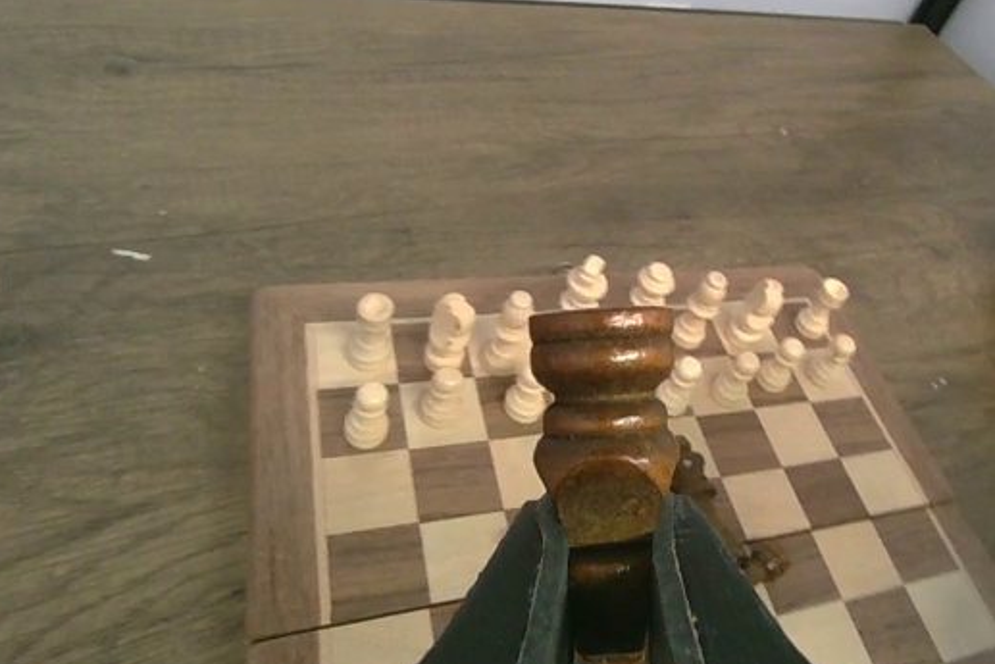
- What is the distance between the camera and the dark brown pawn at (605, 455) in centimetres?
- 7.9 cm
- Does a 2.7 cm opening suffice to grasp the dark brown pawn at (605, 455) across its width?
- Yes
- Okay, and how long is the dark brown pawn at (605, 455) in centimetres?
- 2.6 cm
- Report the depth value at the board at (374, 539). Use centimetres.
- 25.5 cm
